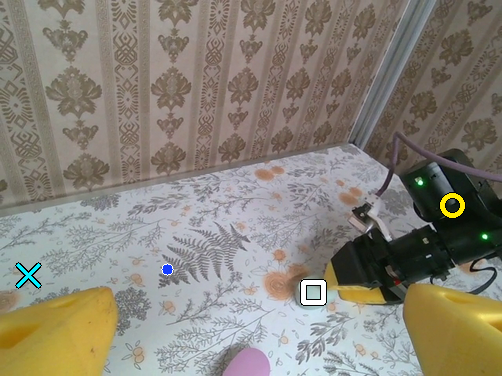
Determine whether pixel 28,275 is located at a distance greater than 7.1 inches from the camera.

Yes

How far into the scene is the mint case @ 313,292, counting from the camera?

16.1 inches

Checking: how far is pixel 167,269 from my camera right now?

16.5 inches

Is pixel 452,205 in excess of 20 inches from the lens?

No

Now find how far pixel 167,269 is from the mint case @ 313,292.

7.9 inches

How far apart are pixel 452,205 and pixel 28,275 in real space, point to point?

19.9 inches

